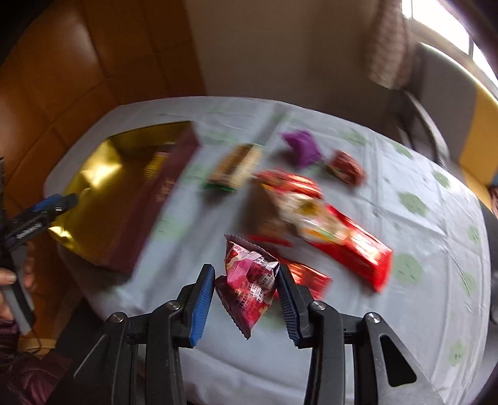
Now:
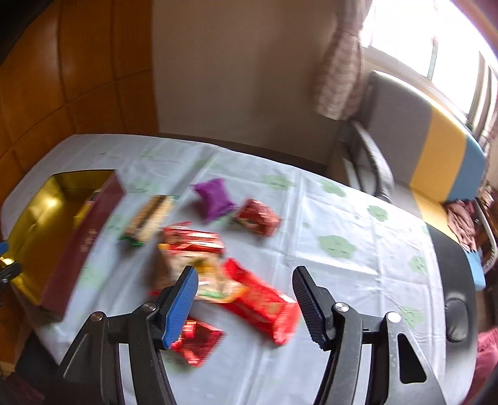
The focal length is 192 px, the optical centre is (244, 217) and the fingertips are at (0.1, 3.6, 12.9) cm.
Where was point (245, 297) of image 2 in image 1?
[349, 242]
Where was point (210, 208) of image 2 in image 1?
[301, 156]
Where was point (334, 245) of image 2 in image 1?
[411, 202]
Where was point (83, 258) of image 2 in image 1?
[157, 210]
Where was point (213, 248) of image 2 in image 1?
[315, 192]
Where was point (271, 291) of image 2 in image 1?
[370, 237]
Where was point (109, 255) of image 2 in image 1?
[190, 205]
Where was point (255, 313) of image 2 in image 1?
[359, 258]
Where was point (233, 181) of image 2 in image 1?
[315, 135]
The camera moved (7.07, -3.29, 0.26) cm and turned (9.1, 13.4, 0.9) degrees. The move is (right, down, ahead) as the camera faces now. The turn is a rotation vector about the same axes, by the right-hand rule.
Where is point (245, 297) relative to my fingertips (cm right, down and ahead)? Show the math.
Match in image 1: (349, 242)
Lens distortion: too large to triangulate
Depth by eye ≈ 20.4 cm
Right of the camera ≈ 0.1 cm
Down from the camera ≈ 9.1 cm
Offset = (right, down, depth) - fingertips = (0.1, 9.1, 20.4) - (0.1, 3.6, 12.9) = (0.0, 5.5, 7.5) cm
Would closing now pinch that exact spot? no
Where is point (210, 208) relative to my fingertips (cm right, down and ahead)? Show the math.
Match in image 1: (301, 156)
Lens distortion: too large to triangulate
Depth by eye ≈ 28.4 cm
Right of the camera ≈ -5.2 cm
Down from the camera ≈ -1.4 cm
Offset = (right, down, depth) - fingertips = (-5.2, -1.4, 28.4) - (0.1, 3.6, 12.9) = (-5.3, -5.0, 15.5) cm
Would closing now pinch that exact spot? no
